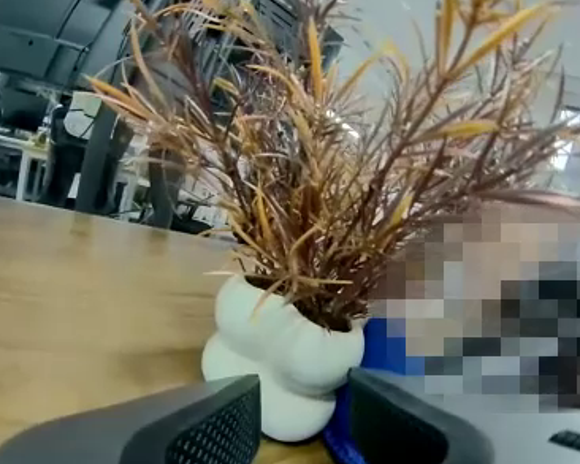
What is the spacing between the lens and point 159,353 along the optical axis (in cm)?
14.8

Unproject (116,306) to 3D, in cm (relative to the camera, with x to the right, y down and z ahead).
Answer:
(-15.4, 6.2, 18.0)

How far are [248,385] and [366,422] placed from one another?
4.8 centimetres

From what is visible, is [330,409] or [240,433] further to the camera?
[330,409]

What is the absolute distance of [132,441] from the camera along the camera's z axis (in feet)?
0.125

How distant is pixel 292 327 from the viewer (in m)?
0.103

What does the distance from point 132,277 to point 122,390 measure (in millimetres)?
160

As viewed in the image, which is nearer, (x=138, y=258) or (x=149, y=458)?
(x=149, y=458)

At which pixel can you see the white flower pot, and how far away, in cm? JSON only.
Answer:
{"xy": [281, 357], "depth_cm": 10.2}

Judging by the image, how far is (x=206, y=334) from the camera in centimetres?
19.2

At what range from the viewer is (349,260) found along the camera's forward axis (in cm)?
10.1

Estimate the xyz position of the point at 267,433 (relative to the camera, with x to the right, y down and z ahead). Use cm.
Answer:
(-1.4, 10.6, 10.1)

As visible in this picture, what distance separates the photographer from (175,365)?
14.3 centimetres

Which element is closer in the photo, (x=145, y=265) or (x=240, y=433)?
(x=240, y=433)

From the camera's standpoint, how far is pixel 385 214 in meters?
0.094

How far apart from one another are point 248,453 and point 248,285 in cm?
7.5

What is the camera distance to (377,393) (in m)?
0.068

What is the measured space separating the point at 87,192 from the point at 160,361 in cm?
55.9
